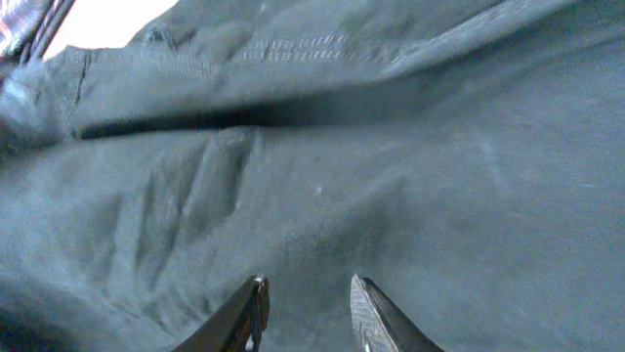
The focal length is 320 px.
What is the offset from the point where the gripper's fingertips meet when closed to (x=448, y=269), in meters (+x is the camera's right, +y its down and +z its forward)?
(0.065, 0.009, 0.053)

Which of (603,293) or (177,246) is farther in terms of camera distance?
(177,246)

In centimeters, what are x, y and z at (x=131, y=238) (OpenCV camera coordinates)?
(-11.8, 4.2, 20.9)

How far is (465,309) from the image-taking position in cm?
14.3

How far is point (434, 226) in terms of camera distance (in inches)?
6.02

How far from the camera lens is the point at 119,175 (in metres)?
0.223

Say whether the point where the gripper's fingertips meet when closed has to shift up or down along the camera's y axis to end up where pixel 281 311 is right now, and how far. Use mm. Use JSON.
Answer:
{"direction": "down", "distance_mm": 43}

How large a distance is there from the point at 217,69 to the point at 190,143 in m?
0.055

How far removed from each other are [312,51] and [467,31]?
85 mm

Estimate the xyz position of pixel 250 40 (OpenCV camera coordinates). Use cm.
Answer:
(-4.1, -9.3, 21.9)

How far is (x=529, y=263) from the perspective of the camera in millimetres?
134

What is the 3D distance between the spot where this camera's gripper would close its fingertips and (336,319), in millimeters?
90

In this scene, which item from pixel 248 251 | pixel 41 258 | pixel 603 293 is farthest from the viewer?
pixel 41 258

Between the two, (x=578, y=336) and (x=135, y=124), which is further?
(x=135, y=124)

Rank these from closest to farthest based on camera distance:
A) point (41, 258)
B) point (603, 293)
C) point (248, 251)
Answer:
1. point (603, 293)
2. point (248, 251)
3. point (41, 258)

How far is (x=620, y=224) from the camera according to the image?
12.2 cm

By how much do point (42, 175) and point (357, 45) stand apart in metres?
0.257

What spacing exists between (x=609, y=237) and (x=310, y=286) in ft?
0.440

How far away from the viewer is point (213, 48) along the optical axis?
0.228 m

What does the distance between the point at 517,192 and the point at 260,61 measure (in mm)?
165

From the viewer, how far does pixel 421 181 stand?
0.519ft

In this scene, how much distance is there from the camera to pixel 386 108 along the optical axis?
171 millimetres

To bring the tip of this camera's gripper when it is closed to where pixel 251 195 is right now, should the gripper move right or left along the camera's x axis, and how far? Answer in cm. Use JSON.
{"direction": "left", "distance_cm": 3.6}

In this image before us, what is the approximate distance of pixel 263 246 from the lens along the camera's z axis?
7.28 inches

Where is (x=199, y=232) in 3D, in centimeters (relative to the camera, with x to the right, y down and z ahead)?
(-6.9, 3.6, 20.0)

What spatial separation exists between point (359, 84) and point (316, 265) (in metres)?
0.103

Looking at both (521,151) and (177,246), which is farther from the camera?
(177,246)
